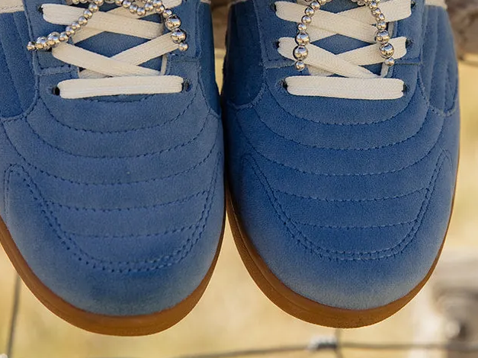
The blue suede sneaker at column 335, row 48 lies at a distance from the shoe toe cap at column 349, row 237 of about 80 mm.
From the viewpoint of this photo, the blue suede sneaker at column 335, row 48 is 698 mm away.
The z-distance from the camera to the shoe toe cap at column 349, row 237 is 665 mm.
